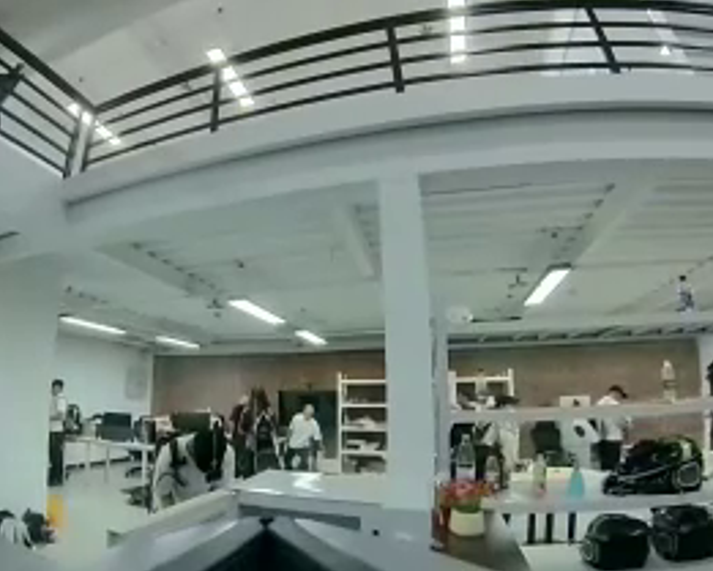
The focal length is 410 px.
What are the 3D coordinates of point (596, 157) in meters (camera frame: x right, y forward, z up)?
(1.167, 1.930, 0.627)

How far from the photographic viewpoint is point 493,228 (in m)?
3.317

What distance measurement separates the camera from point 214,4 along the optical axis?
4618 millimetres

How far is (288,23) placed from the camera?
16.251ft

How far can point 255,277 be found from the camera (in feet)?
14.322

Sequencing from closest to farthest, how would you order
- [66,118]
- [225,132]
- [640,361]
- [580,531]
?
[225,132] < [66,118] < [580,531] < [640,361]

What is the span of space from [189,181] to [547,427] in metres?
5.818

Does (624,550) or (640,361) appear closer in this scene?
(624,550)

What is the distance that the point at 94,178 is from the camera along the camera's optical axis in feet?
8.036

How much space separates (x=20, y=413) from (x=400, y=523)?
4145mm

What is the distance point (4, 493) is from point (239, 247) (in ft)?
10.712

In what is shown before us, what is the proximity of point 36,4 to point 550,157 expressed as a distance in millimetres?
4838

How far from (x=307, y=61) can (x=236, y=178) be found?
1.011m

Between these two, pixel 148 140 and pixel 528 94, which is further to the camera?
pixel 148 140

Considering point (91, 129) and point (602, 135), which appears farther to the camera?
point (91, 129)

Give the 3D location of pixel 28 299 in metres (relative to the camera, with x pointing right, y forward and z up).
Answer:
(-3.266, 3.383, -0.063)

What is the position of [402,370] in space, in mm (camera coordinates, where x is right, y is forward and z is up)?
(212, 1843, -373)

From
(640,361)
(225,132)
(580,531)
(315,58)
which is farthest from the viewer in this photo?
(640,361)

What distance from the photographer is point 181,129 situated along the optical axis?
9.578 feet

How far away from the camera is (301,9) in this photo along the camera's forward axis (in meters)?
4.759

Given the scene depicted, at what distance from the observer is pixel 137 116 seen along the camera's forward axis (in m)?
2.984

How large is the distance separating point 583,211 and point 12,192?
13.272 ft

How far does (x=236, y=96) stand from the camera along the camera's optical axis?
2.693 meters
